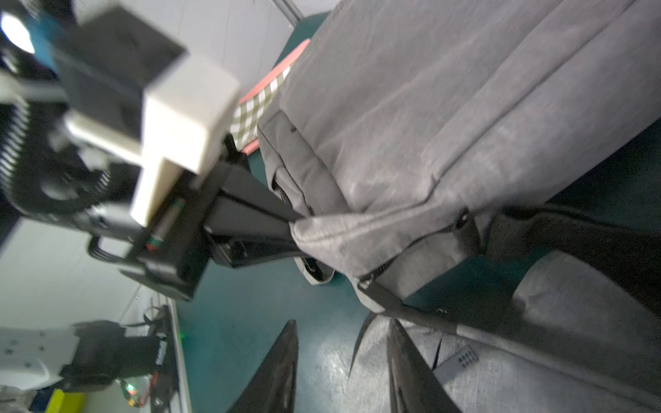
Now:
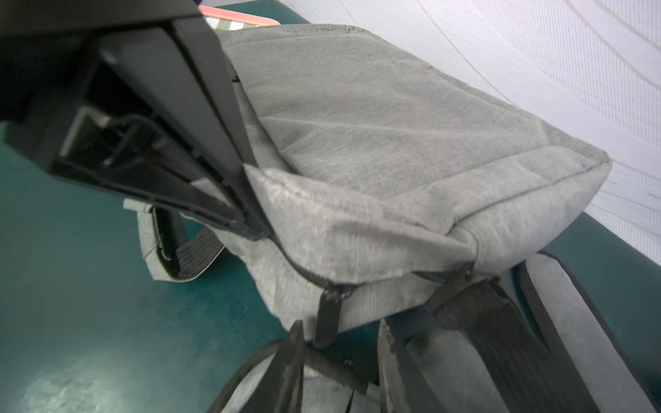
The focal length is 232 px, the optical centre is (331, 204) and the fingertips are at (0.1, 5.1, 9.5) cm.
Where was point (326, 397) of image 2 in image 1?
[420, 340]
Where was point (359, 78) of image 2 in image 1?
[373, 45]
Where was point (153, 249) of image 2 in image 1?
[304, 267]
